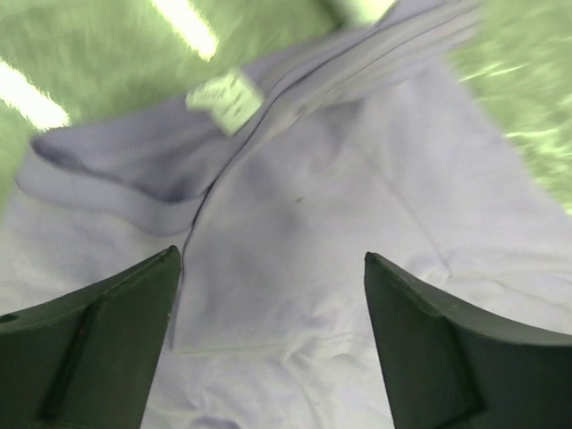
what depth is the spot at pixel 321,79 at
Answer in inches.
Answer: about 7.6 inches
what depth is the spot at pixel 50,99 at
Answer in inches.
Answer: about 6.2 inches
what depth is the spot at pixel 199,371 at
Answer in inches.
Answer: about 9.6 inches
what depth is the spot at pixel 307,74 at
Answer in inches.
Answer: about 7.5 inches
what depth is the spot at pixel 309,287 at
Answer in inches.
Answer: about 9.8 inches
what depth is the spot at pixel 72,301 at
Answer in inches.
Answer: about 3.5 inches
